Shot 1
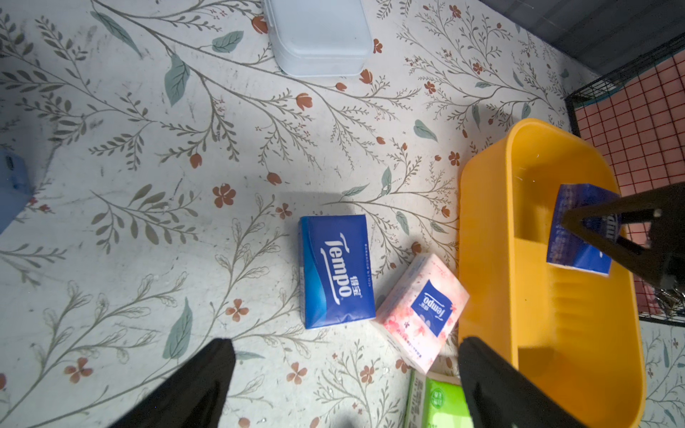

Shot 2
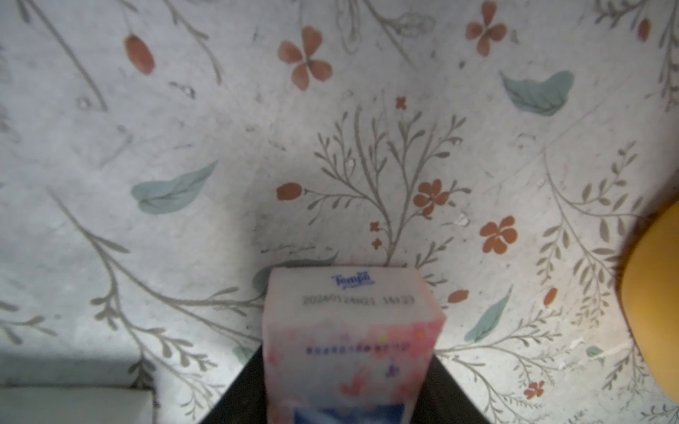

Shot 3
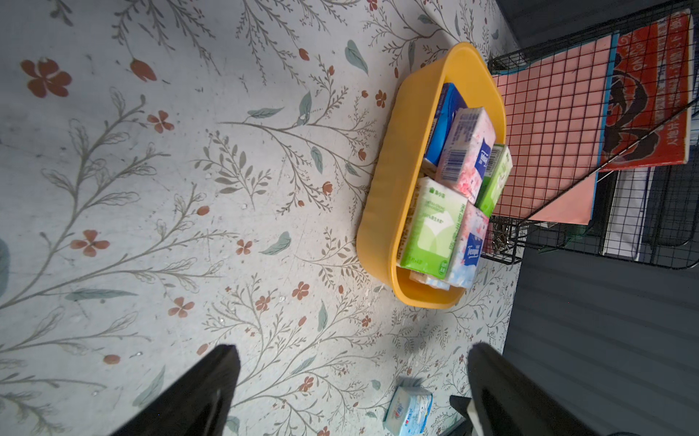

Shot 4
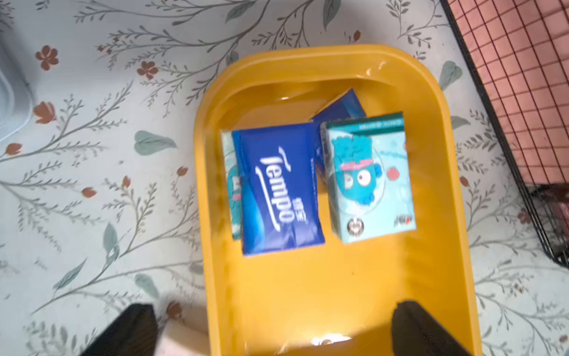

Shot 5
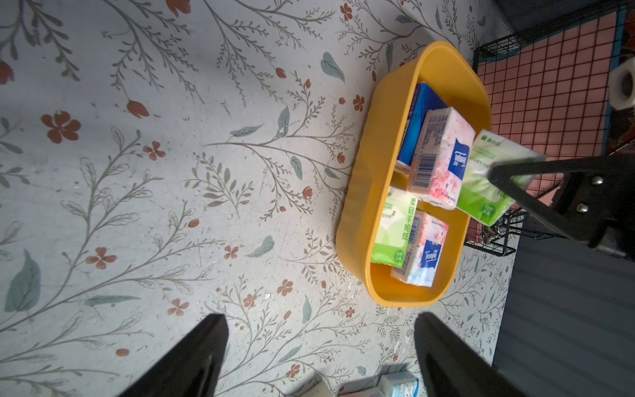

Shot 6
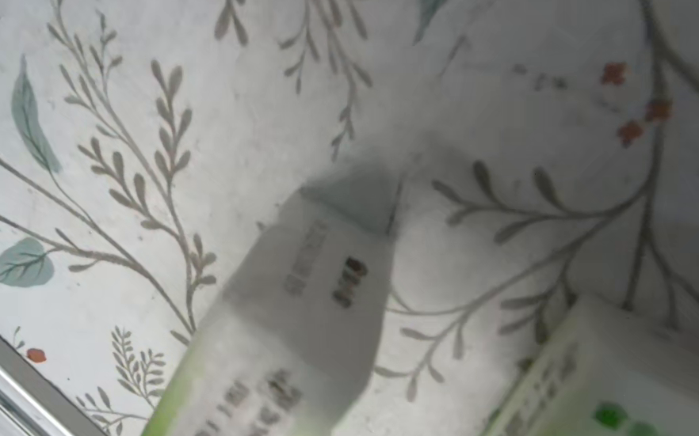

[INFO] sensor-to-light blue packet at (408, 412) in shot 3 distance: 32.2 centimeters
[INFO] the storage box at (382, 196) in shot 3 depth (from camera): 23.3 centimeters
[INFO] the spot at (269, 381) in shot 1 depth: 17.1 centimeters
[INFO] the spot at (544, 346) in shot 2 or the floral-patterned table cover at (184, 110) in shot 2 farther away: The spot at (544, 346) in shot 2
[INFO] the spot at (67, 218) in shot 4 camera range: 22.9 centimeters
